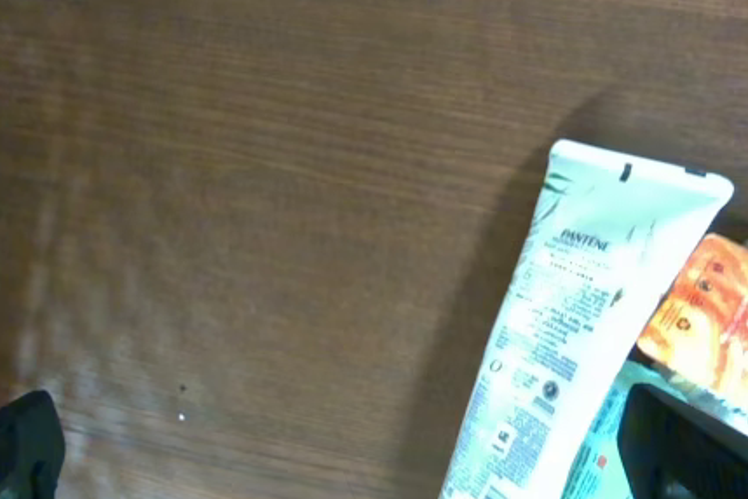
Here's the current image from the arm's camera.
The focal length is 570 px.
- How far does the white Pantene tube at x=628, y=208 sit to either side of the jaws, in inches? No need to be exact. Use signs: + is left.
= -5
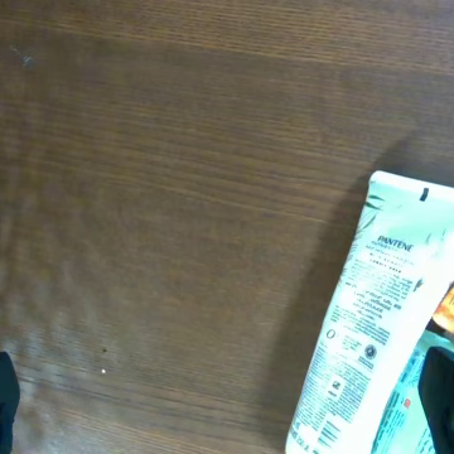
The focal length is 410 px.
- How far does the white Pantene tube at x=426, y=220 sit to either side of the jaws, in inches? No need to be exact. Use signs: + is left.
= -5
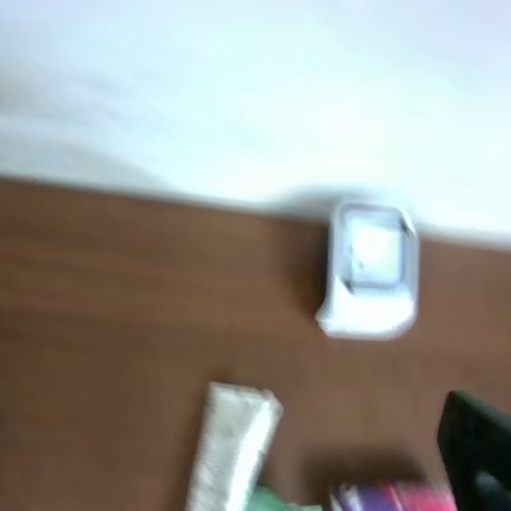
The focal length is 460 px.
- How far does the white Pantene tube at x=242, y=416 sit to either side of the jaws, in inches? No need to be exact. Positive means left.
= -1
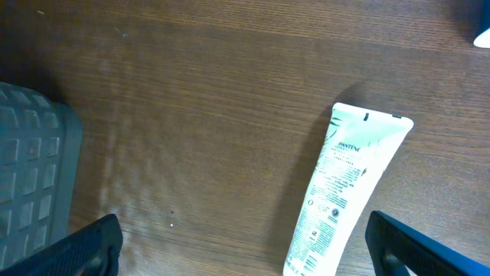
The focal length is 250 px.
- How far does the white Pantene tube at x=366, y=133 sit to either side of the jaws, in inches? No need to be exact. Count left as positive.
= -4
